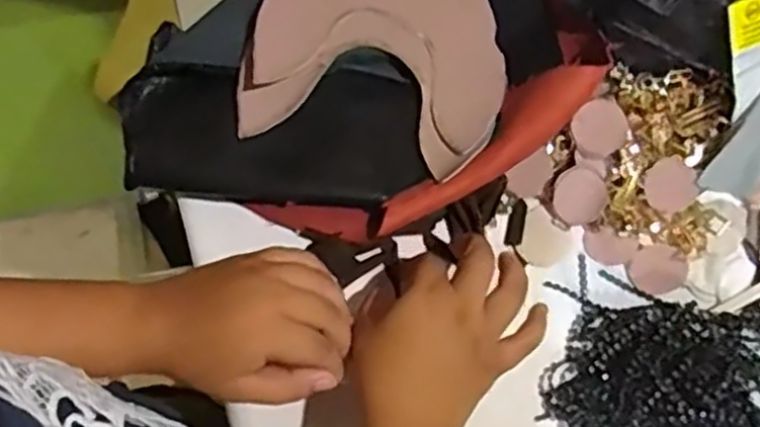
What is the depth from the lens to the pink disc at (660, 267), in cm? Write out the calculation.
Edge pixels: (626, 270), (688, 270)
Actual span across the line of sight ≈ 4.0 cm
Span in pixels = 688 − 626 = 62 px
Focal length ≈ 730 px
Depth = focal length × actual span / span in pixels = 730 × 4.0 / 62 = 47.1 cm
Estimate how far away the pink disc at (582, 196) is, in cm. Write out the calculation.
Edge pixels: (579, 165), (579, 227)
Actual span across the line of sight ≈ 4.0 cm
Span in pixels = 227 − 165 = 62 px
Depth = focal length × actual span / span in pixels = 730 × 4.0 / 62 = 47.1 cm
